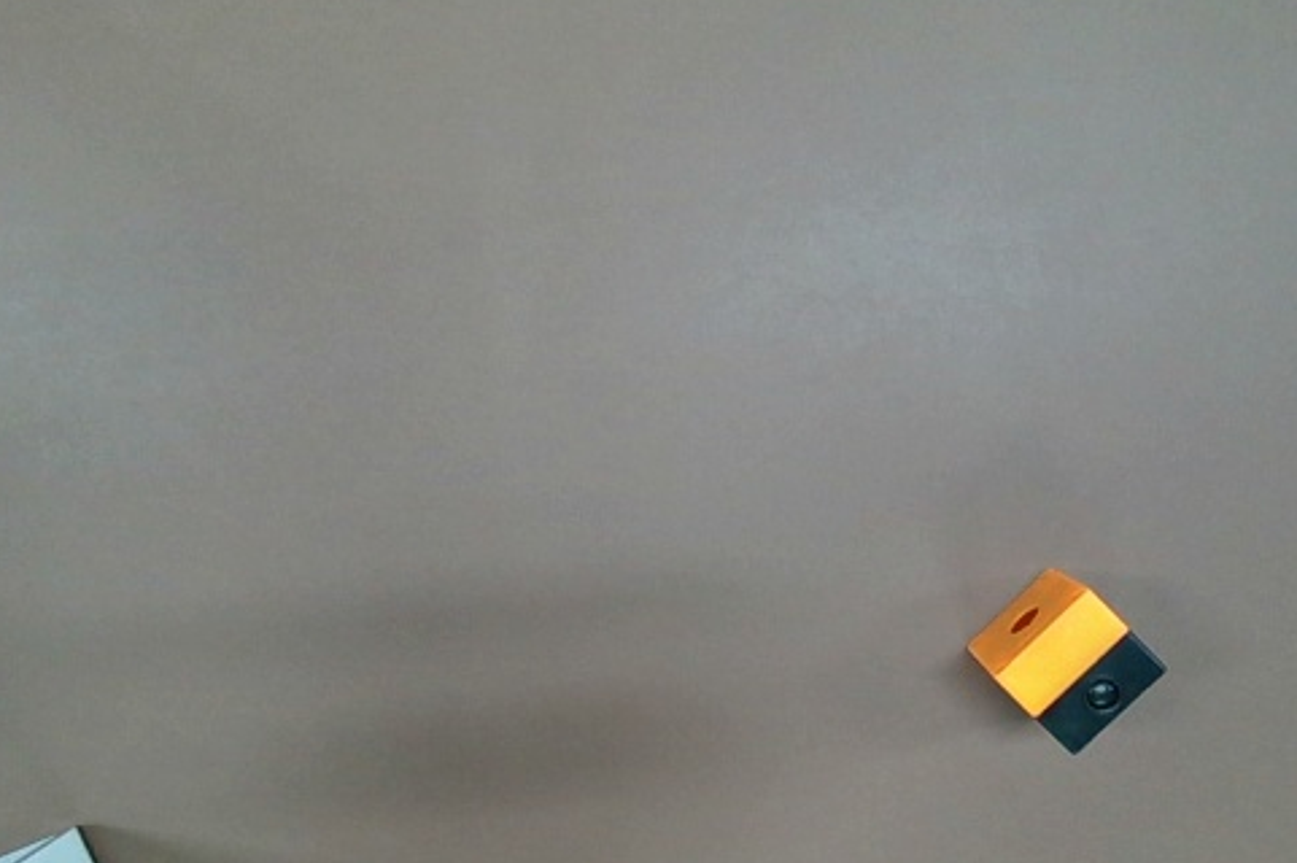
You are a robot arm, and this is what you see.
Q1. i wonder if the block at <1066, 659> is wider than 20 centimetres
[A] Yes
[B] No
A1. B

